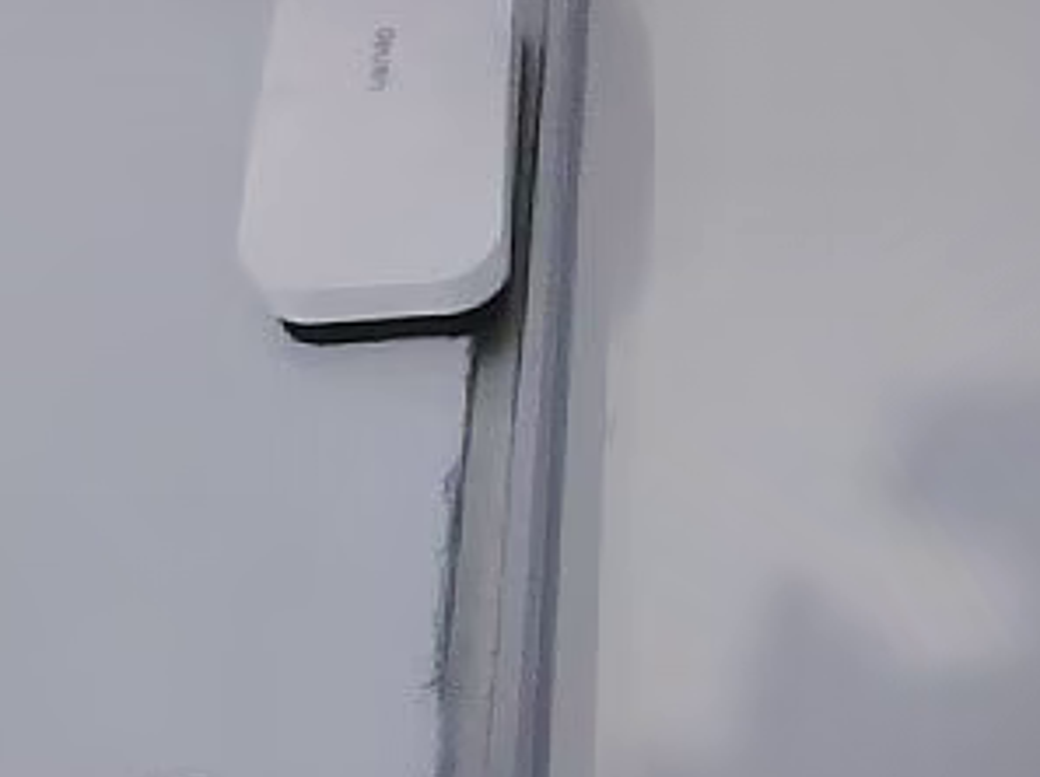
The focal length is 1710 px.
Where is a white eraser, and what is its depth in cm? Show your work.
Position in the image: (379, 208)
Edges: (257, 124), (512, 133)
Size in pixels = sqrt((512 - 257)**2 + (133 - 124)**2) = 255 px
Physical size ~ 6.2 cm
Distance from the camera = focal length * physical size / size in pixels = 1710 * 6.2 / 255 = 41.6 cm
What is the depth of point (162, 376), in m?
0.407
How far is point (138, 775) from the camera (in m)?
0.343
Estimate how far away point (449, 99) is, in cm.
40.8
